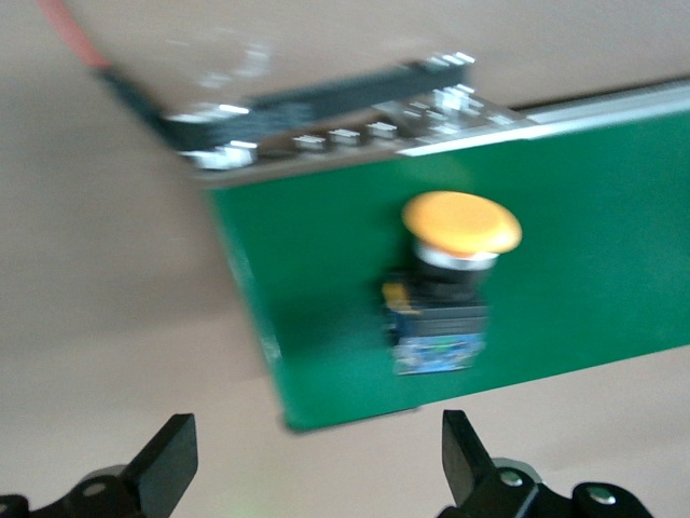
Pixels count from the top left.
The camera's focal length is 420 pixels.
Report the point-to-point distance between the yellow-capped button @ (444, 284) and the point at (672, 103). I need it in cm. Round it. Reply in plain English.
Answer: Straight-line distance, the yellow-capped button @ (444, 284) to the point at (672, 103): 12 centimetres.
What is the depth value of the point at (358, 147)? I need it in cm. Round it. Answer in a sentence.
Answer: The z-distance from the camera to the point at (358, 147) is 16 centimetres.
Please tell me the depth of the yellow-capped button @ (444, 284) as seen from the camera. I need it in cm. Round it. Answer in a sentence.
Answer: The range from the camera to the yellow-capped button @ (444, 284) is 18 centimetres.
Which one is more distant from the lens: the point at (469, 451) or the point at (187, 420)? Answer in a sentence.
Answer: Out of the point at (469, 451) and the point at (187, 420), the one further from the camera is the point at (187, 420).
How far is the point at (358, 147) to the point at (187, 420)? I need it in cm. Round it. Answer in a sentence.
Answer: Measured point to point, the point at (358, 147) and the point at (187, 420) are 12 centimetres apart.
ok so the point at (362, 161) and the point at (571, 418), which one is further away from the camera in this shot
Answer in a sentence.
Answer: Measured from the camera, the farther of the point at (362, 161) and the point at (571, 418) is the point at (571, 418).
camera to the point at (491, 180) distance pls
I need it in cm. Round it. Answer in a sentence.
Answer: From where the picture was taken, the point at (491, 180) is about 17 centimetres away.
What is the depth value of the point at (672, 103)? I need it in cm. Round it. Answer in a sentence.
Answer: In this image, the depth of the point at (672, 103) is roughly 17 centimetres.
